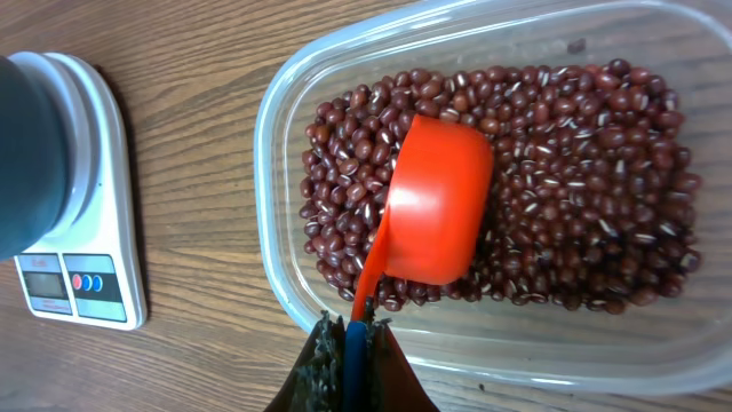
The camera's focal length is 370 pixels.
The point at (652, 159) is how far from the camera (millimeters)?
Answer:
122 mm
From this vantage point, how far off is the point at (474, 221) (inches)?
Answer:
4.7 in
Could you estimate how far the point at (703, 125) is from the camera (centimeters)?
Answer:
14.3 cm
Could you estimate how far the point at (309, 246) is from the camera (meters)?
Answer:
0.153 m
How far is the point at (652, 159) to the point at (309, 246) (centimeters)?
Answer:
12.6 cm
